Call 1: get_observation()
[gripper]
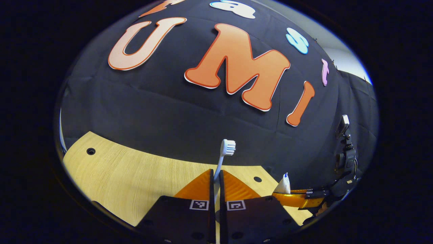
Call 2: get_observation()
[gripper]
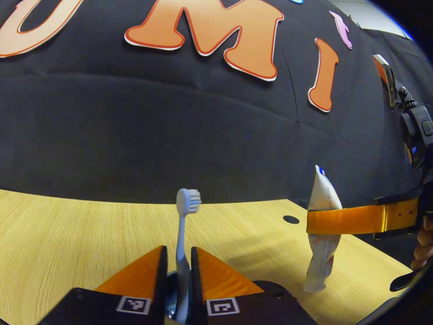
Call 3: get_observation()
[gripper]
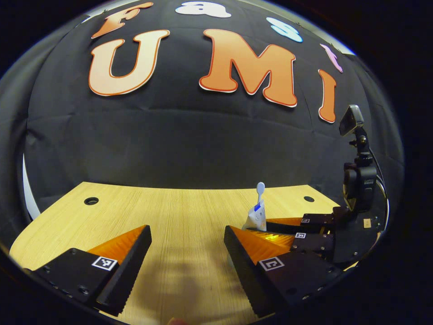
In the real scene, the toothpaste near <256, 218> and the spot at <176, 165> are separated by 14 inches, point to point.
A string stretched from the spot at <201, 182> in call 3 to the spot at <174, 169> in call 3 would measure 5 inches.
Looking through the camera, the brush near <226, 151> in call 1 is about 5 inches away.
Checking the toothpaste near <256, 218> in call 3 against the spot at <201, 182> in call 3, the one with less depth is the toothpaste near <256, 218> in call 3.
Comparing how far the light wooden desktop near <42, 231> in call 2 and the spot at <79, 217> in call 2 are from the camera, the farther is the spot at <79, 217> in call 2.
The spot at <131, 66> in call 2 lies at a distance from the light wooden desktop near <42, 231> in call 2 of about 16 inches.
